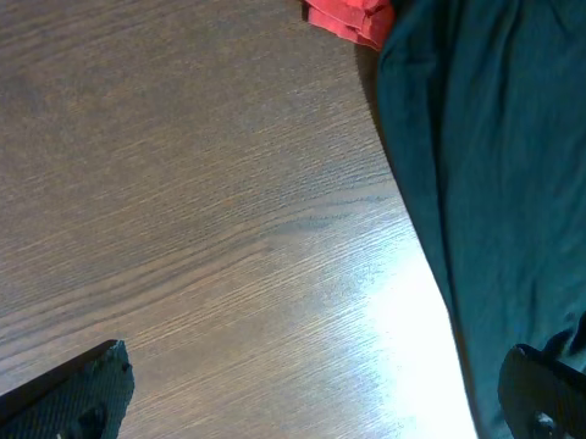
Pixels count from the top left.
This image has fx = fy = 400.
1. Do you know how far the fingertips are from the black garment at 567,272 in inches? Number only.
12.8
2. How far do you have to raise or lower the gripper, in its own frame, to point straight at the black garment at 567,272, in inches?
down: 4.4
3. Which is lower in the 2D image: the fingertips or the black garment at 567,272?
the fingertips
